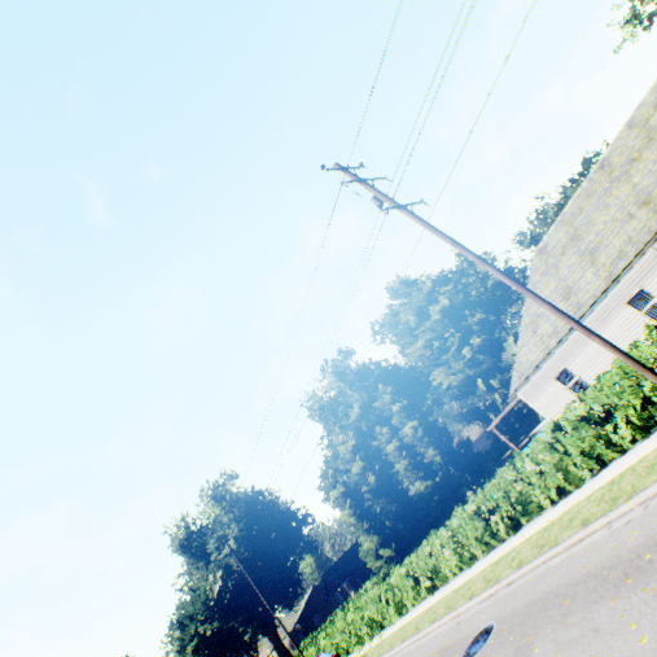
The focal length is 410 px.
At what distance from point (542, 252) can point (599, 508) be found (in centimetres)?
1794

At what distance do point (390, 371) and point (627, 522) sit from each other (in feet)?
207

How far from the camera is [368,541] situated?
3963 cm

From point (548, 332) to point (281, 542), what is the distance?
153ft

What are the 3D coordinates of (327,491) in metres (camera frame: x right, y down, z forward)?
(-0.09, 16.97, 43.00)

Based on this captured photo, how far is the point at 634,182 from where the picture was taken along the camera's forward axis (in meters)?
18.7

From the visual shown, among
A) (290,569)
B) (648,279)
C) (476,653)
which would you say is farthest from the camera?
(290,569)

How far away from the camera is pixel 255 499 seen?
57.6 metres

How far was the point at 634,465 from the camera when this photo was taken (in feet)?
33.0

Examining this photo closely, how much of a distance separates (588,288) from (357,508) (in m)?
30.4

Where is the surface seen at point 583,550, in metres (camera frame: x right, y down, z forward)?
(5.48, 4.76, 8.99)

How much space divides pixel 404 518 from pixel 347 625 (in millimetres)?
17617

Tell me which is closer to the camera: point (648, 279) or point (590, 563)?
point (590, 563)

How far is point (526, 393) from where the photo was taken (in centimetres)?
2272

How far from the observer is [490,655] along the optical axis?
8.68m

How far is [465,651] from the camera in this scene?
1006 centimetres

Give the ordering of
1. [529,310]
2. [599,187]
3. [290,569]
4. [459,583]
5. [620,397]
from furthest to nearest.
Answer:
[290,569], [529,310], [599,187], [459,583], [620,397]

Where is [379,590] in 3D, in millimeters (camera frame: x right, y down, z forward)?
(2674, 13755, 21790)

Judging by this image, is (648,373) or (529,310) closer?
(648,373)

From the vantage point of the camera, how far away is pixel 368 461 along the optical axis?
45968 millimetres

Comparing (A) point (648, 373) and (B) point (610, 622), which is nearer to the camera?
(B) point (610, 622)

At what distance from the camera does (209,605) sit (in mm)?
44226

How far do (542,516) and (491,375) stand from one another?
39934 millimetres
